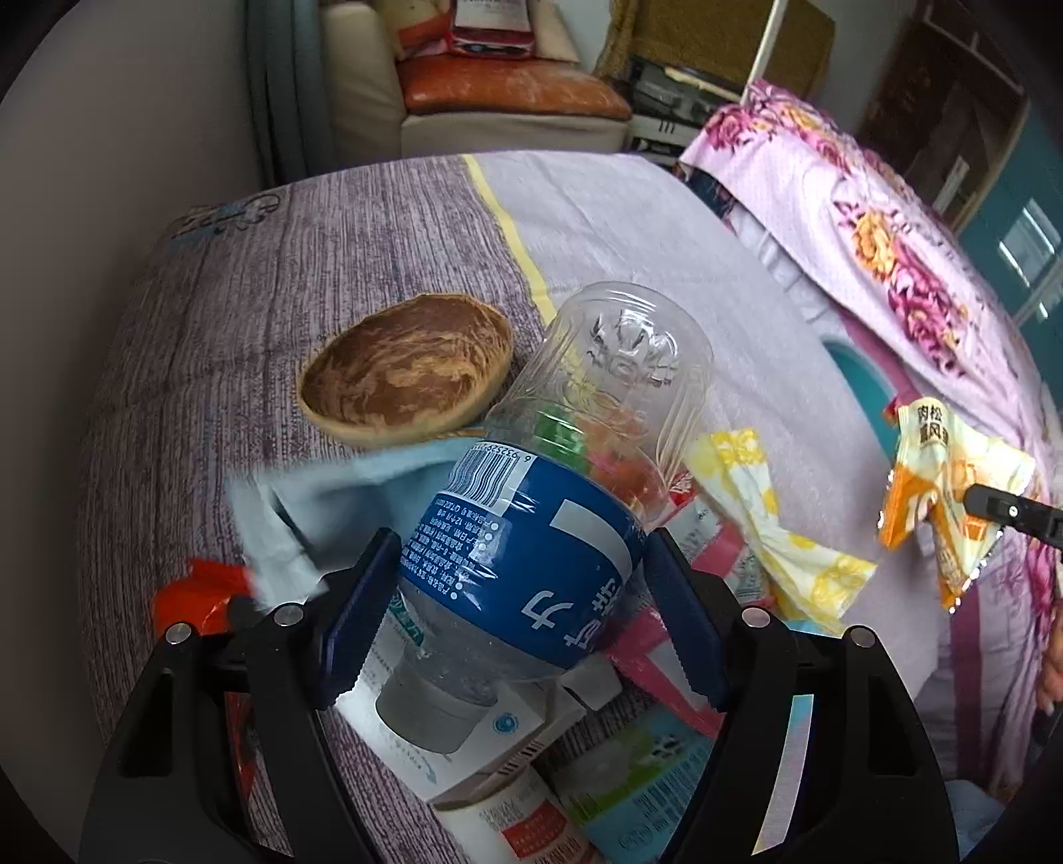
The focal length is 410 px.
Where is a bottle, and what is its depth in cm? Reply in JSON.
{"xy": [518, 559], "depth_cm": 8.9}
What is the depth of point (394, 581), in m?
0.101
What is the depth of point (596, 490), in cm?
9.8
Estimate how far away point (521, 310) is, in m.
0.243
